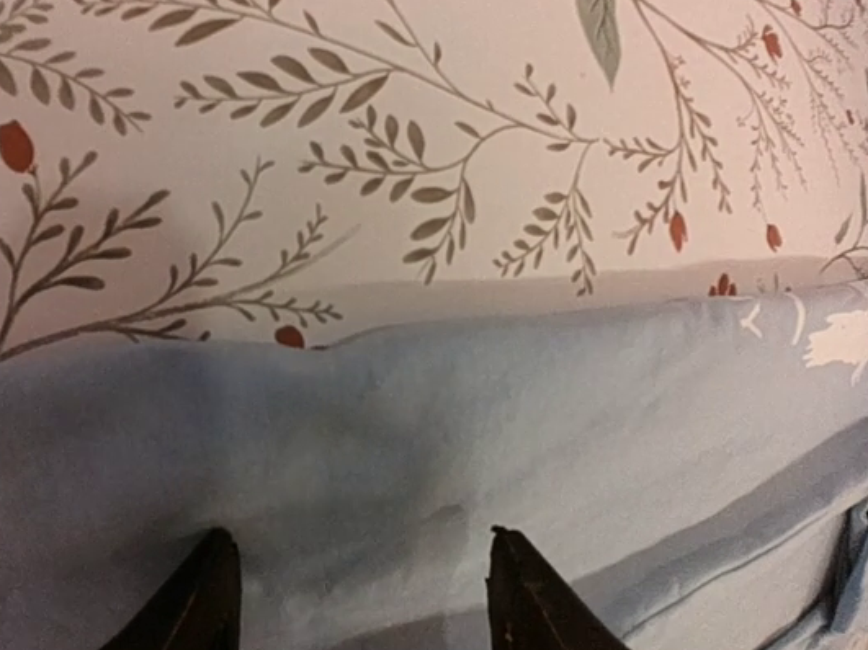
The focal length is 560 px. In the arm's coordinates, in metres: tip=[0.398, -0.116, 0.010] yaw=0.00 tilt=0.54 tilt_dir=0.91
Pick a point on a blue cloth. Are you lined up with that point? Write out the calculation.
Blue cloth: pixel (689, 453)
Going straight down, the gripper lands at: (350, 538)
Error right in the picture ≈ 0.100 m
Error up in the picture ≈ 0.001 m
Picture right, in the arm's axes = (cos(yaw), sin(yaw)) = (cos(0.00), sin(0.00)) = (1.000, 0.000)
Picture up, in the arm's axes = (-sin(yaw), cos(yaw)) = (0.000, 1.000)
Move = error right · picture right + error up · picture up = 0.100 · (1.000, 0.000) + 0.001 · (0.000, 1.000) = (0.100, 0.001) m
New position = tip + move = (0.398, -0.116) + (0.100, 0.001) = (0.498, -0.115) m
Length of the move = √(0.100² + 0.001²) = 0.100 m
Lined up (within 0.02 m)? 0.100 ≥ 0.02, so no
